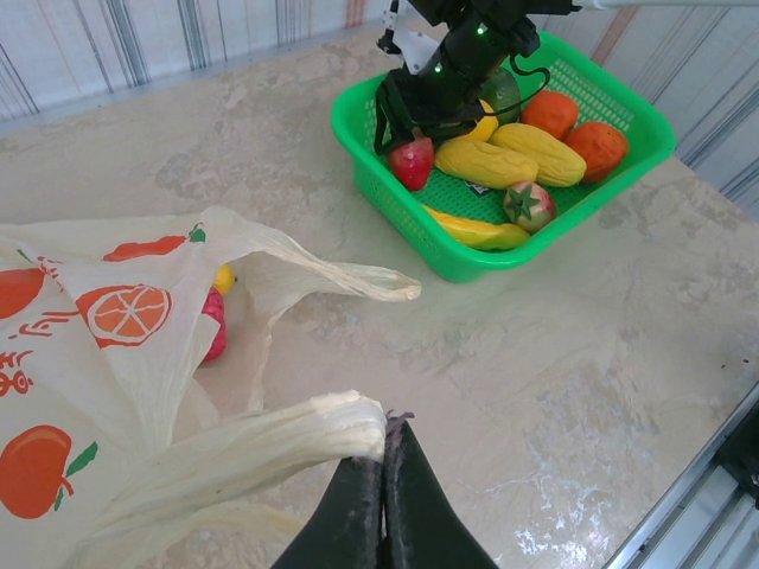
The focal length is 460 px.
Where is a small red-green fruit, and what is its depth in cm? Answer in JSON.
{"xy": [529, 204], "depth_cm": 51.1}
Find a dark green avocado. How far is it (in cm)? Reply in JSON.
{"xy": [504, 89], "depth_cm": 58.1}
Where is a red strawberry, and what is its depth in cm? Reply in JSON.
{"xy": [412, 161], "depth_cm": 52.8}
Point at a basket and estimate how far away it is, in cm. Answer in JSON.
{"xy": [393, 195], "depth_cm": 43.3}
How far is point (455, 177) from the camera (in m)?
0.575
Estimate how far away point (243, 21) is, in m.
0.638
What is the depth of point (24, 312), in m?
0.265
